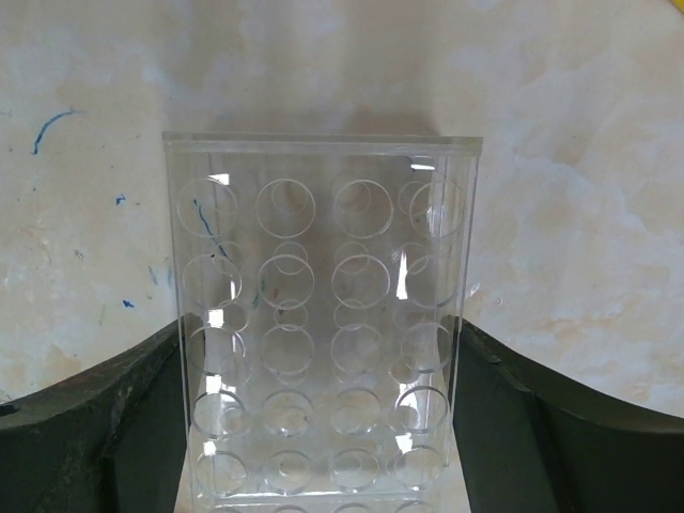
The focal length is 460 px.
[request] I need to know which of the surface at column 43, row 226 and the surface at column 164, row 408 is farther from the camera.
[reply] the surface at column 43, row 226
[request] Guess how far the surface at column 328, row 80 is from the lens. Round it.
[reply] 14 cm
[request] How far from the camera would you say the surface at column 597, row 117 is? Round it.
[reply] 14 cm
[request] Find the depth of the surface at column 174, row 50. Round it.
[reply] 13 cm
